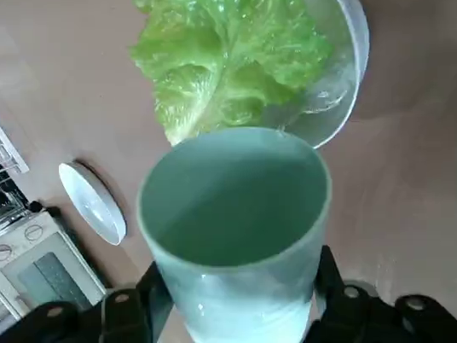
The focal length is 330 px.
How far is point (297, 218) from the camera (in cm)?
14.0
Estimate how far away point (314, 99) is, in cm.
18.6
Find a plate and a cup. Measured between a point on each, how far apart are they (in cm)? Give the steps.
Plate: at (95, 211), depth ≈ 65.4 cm
Cup: at (234, 204), depth ≈ 14.8 cm
Gap in the image plane ≈ 34.4 cm
Depth gap = 65.4 - 14.8 = 50.6 cm
Total distance = sqrt(gap in the image plane^2 + depth gap^2) = sqrt(34.4^2 + 50.6^2) = 61.2 cm
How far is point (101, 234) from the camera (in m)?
0.660
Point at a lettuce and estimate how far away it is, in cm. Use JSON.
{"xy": [229, 46], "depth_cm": 18.9}
